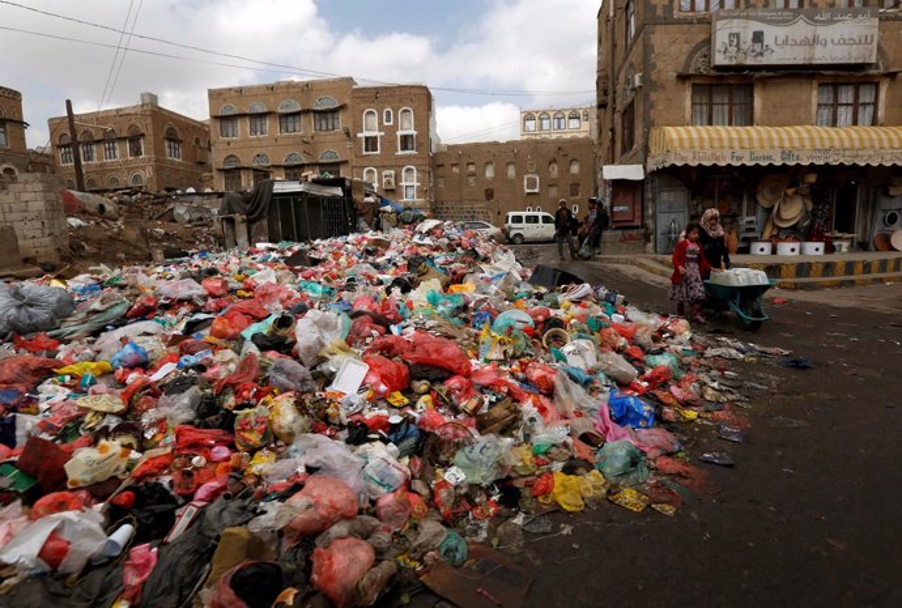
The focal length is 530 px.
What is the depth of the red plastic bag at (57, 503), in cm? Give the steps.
Endpoints: (30, 509), (85, 498)
Actual span ≈ 28.2 cm
Apparent span = √((85 − 30)² + (509 − 498)²) = 56 px
Distance = focal length × actual span / apparent span = 530 × 28.2 / 56 = 266.9 cm
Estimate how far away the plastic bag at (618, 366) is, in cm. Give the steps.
Endpoints: (599, 353), (633, 381)
Actual span ≈ 38.9 cm
Apparent span = √((633 − 599)² + (381 − 353)²) = 44 px
Distance = focal length × actual span / apparent span = 530 × 38.9 / 44 = 468.6 cm
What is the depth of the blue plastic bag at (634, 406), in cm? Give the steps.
Endpoints: (607, 404), (655, 419)
Actual span ≈ 37.2 cm
Apparent span = √((655 − 607)² + (419 − 404)²) = 50 px
Distance = focal length × actual span / apparent span = 530 × 37.2 / 50 = 394.3 cm
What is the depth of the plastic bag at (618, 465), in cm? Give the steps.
Endpoints: (595, 464), (647, 464)
Actual span ≈ 31.7 cm
Apparent span = 647 − 595 = 52 px
Distance = focal length × actual span / apparent span = 530 × 31.7 / 52 = 323.1 cm
